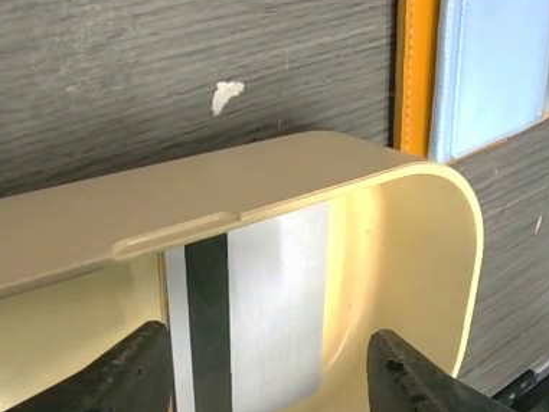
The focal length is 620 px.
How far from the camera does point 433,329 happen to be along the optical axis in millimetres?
187

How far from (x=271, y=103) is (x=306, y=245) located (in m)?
0.043

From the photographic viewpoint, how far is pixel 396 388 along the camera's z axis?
0.346 ft

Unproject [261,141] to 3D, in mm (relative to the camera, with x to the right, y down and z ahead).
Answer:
(-3, -16, 158)

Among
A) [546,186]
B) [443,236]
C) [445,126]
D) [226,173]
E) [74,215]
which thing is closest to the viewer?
[74,215]

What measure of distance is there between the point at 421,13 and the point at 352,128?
0.123ft

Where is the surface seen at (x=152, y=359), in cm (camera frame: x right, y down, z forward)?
(-2.4, 3.1, 12.2)

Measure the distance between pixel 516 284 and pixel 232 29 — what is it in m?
0.201

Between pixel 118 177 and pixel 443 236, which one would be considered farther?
pixel 443 236

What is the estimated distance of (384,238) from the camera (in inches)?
7.52

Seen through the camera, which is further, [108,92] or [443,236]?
[443,236]

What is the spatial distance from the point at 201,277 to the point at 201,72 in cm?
5.1

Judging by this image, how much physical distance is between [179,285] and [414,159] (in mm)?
66

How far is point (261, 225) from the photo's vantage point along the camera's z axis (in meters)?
0.169

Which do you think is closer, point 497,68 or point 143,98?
point 143,98

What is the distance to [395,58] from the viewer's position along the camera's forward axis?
0.626ft

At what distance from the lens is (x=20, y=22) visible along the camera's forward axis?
0.124 metres

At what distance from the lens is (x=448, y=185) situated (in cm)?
15.8

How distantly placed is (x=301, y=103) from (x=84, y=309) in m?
0.079

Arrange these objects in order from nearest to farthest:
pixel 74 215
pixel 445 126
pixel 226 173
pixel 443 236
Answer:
1. pixel 74 215
2. pixel 226 173
3. pixel 443 236
4. pixel 445 126

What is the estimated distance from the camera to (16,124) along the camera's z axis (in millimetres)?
129

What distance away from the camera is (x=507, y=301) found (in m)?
0.291

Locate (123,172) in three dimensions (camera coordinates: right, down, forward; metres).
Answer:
(-0.033, -0.007, 0.137)
